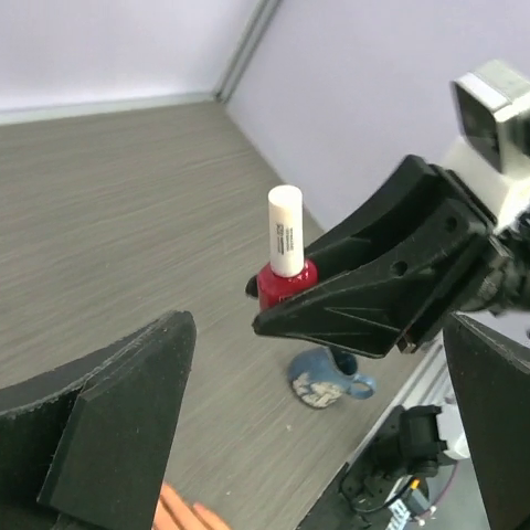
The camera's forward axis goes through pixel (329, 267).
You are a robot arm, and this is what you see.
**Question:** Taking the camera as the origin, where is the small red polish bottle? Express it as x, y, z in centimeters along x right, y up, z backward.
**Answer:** (-1.9, -0.3, -21.4)

